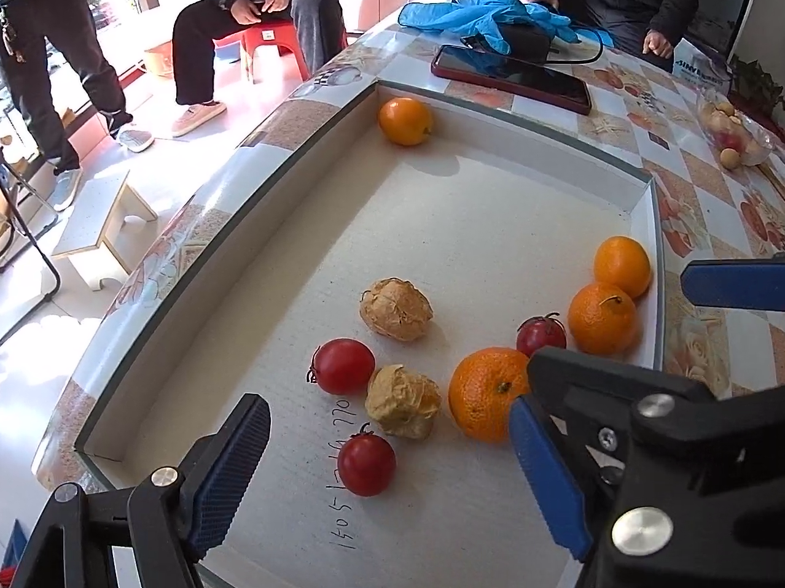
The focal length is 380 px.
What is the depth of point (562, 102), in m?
0.293
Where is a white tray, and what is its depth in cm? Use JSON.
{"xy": [443, 576], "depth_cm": 11.9}
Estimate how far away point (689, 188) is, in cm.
24.9
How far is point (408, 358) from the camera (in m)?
0.167
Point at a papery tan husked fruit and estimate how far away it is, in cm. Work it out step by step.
Position in the image: (395, 310)
Edges: (364, 293), (427, 323)
Size in the image = √((427 − 364)² + (323 − 293)²) = 70 px
Physical size ≈ 3.0 cm
Distance = focal length × physical size ÷ size in the image = 380 × 3.0 ÷ 70 = 16.3 cm
